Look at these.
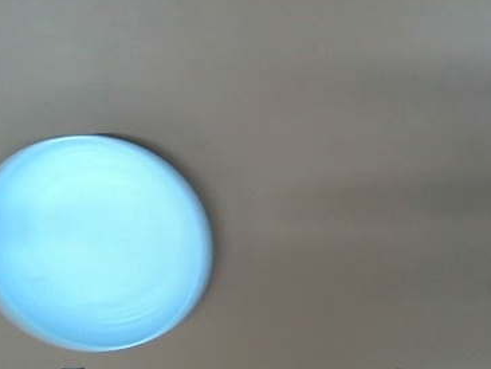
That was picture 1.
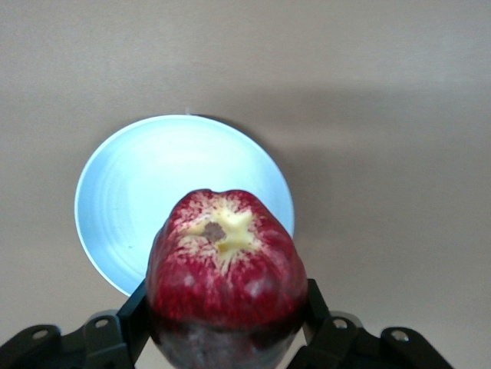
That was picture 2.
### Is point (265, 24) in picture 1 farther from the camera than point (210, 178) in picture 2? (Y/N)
Y.

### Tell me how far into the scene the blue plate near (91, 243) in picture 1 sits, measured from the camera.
Around 18.6in.

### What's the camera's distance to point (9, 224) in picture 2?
Around 11.6in.

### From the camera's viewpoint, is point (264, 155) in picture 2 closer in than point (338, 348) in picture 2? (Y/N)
N.

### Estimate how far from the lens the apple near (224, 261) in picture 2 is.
Around 3.8in.

